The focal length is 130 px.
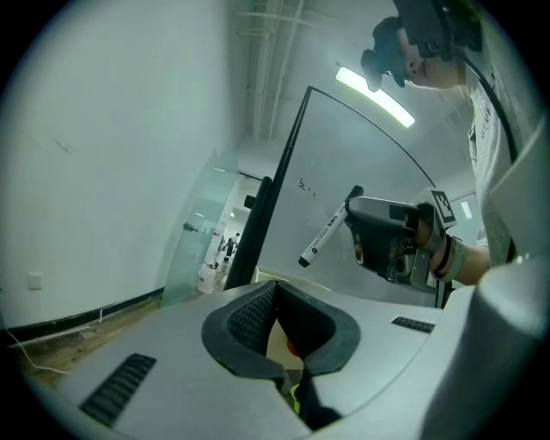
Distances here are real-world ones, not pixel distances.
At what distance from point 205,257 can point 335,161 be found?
2525mm

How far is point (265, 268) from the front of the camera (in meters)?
0.231

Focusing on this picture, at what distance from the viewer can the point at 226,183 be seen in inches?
95.97

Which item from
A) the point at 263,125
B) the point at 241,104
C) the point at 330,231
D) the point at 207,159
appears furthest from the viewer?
the point at 263,125

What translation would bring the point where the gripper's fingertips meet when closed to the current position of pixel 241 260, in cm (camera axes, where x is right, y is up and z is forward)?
(-6.7, -2.2, 11.1)

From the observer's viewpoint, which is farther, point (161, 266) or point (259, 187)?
point (161, 266)

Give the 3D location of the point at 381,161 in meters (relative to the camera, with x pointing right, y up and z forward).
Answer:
(0.427, 0.229, 0.412)

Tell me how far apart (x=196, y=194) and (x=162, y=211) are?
0.628 metres

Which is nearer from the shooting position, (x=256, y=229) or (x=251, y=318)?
(x=251, y=318)

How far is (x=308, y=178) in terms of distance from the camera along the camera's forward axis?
0.299m

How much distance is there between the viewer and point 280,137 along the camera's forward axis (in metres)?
2.902

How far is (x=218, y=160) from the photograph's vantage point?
6.571 ft

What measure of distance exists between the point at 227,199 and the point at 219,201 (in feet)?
0.836

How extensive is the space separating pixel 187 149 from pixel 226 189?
1207 mm

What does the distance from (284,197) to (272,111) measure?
9.479 ft

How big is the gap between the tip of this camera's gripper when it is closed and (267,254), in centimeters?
13.3

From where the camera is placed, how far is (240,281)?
0.211 metres

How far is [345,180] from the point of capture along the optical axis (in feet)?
1.079

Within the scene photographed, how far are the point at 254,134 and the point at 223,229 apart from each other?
2266 mm

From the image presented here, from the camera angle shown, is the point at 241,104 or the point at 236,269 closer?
the point at 236,269

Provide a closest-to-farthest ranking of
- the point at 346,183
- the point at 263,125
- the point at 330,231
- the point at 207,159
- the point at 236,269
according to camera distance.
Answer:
the point at 330,231
the point at 236,269
the point at 346,183
the point at 207,159
the point at 263,125

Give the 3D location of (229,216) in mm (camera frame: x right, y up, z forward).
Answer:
(-961, 56, 2623)

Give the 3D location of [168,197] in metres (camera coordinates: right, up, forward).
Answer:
(-1.254, 0.255, 1.274)

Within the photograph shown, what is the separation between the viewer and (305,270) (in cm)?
24.9

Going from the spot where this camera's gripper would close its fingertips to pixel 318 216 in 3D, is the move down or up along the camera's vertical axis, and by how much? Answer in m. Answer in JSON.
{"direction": "up", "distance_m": 0.059}

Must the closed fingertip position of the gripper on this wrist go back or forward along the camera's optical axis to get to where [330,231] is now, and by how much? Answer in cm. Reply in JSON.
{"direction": "forward", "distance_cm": 5.2}

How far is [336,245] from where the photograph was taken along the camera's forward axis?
0.278 meters
